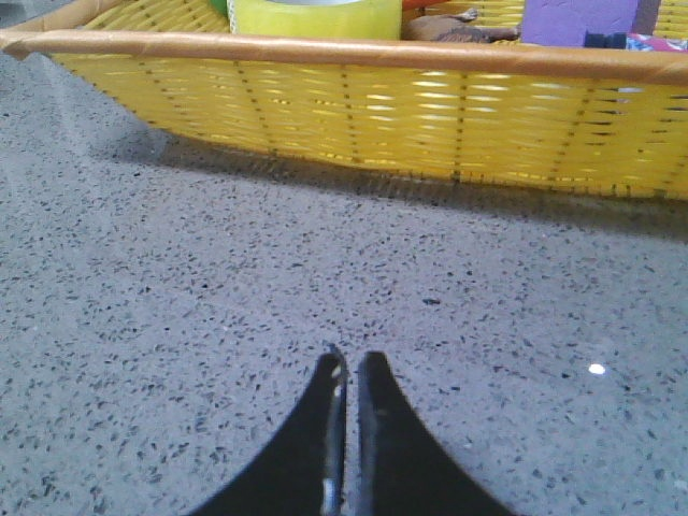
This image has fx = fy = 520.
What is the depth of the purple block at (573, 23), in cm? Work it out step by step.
True size ~ 6.1 cm
Edge pixels: (521, 23), (634, 23)
Apparent size = 634 - 521 = 113 px
Depth = focal length * true size / apparent size = 520 * 6.1 / 113 = 28.1 cm
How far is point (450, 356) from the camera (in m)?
0.17
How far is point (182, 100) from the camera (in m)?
0.24
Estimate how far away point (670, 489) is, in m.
0.14
